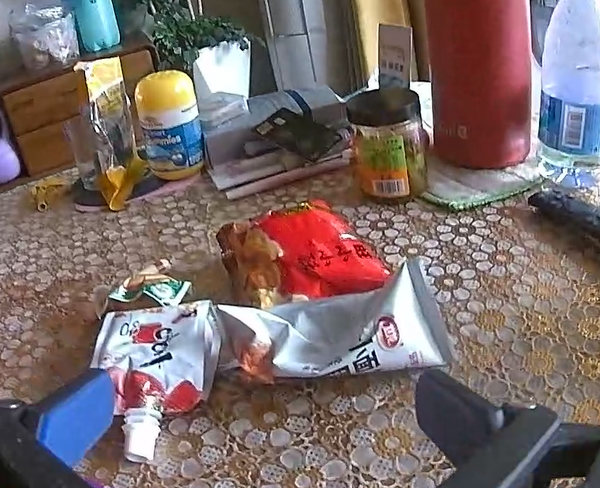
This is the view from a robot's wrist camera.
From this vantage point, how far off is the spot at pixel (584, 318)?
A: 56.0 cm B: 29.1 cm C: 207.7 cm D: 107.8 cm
B: 29.1 cm
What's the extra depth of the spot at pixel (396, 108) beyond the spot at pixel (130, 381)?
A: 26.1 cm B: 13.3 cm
B: 13.3 cm
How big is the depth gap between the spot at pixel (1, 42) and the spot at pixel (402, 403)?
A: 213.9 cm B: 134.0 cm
B: 134.0 cm
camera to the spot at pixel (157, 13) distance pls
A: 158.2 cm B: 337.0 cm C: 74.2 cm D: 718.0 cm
A: 158.2 cm
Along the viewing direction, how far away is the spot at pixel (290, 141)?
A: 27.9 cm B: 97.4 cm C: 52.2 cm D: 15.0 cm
C: 52.2 cm
